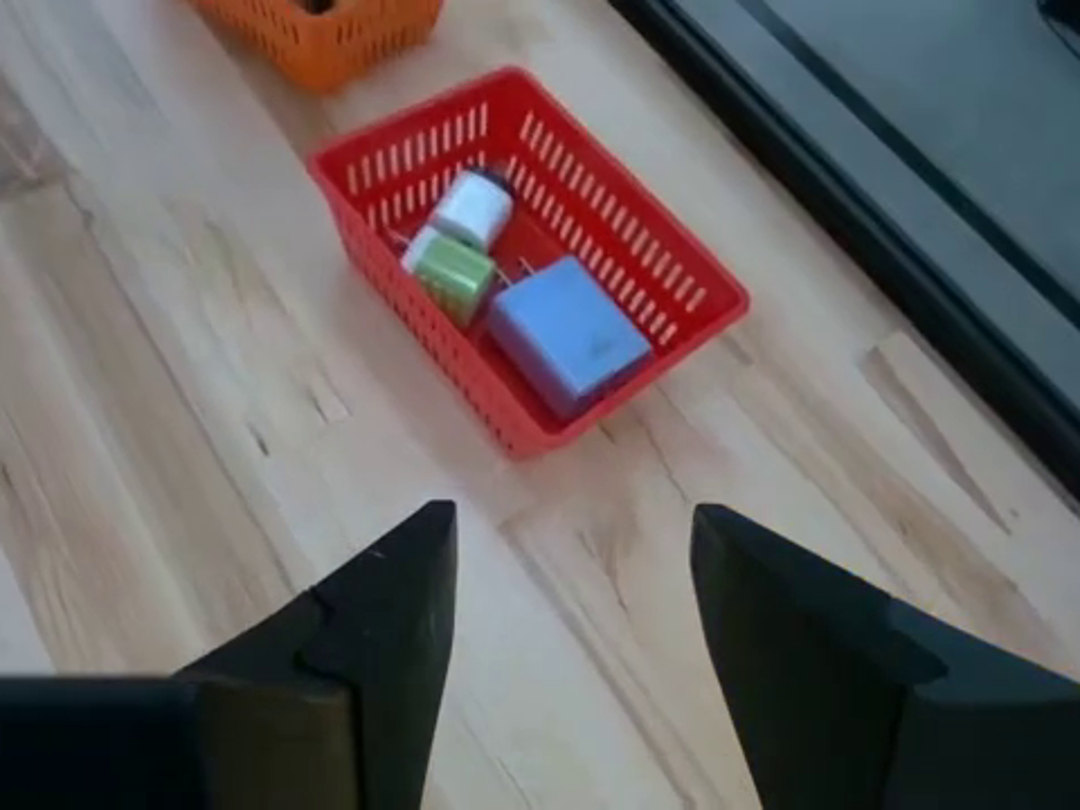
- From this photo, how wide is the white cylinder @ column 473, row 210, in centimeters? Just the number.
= 2.8
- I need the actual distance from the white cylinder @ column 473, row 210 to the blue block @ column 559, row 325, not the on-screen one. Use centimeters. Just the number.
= 6.5
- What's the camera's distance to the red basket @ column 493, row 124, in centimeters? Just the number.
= 33.4
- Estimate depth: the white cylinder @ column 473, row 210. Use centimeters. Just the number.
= 31.8
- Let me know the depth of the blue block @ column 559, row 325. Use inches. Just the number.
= 11.9
